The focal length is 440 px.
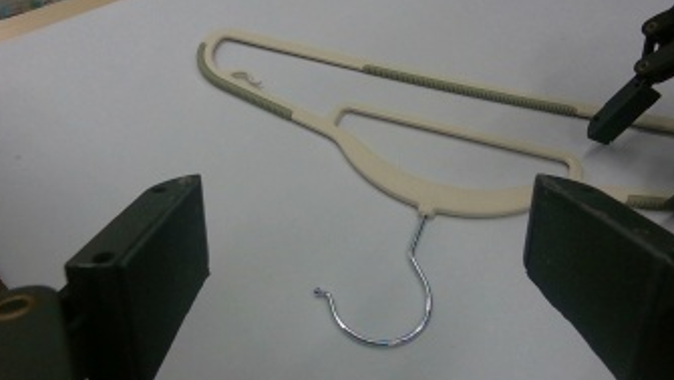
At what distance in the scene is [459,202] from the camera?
239 millimetres

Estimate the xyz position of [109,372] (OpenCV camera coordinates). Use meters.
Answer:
(-0.036, 0.029, 0.069)

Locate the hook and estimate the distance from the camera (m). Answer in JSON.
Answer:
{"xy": [387, 344], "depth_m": 0.189}

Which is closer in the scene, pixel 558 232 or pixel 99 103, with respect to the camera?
pixel 558 232

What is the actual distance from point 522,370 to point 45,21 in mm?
495

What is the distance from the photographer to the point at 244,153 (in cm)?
26.7

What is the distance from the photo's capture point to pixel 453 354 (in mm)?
187

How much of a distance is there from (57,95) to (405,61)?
25.8 cm

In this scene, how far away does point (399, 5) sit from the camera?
1.312 ft

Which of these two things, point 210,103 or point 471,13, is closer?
point 210,103

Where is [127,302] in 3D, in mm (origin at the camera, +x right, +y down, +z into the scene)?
(-32, 17, 67)

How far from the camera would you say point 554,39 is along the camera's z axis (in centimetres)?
35.9

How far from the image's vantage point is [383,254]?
21.9 centimetres

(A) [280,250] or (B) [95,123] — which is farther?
(B) [95,123]

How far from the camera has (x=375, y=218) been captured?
9.24 inches

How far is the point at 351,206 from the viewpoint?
0.240 m

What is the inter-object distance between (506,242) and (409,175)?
63mm

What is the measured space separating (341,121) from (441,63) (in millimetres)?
105
